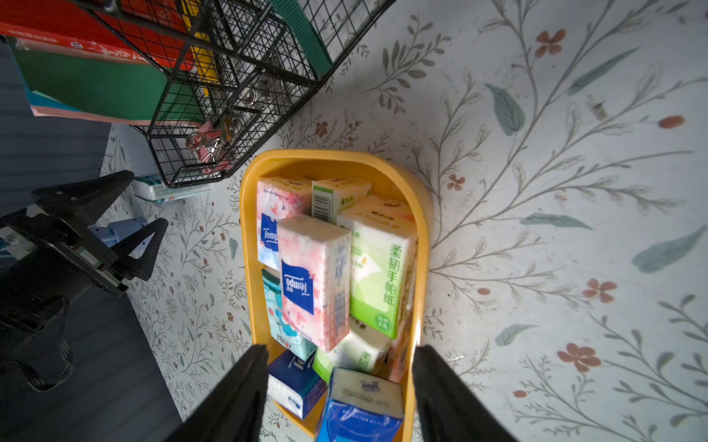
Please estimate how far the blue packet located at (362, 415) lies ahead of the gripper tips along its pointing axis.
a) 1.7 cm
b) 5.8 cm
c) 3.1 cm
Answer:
c) 3.1 cm
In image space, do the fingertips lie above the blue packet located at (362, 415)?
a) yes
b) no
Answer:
a) yes
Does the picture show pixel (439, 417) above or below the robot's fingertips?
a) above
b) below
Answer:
b) below
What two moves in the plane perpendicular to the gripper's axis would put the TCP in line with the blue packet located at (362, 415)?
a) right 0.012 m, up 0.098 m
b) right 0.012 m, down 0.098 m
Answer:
b) right 0.012 m, down 0.098 m
